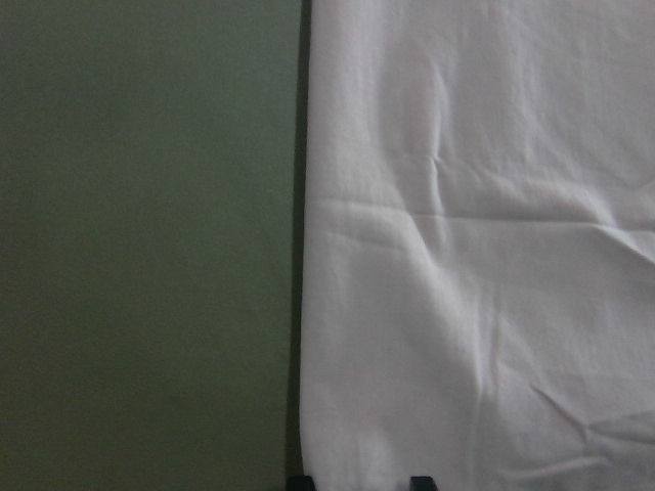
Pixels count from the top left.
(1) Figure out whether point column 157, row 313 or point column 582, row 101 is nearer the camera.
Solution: point column 157, row 313
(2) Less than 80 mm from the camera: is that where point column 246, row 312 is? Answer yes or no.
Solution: no
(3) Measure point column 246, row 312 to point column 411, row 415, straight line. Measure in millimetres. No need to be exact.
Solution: 69 mm
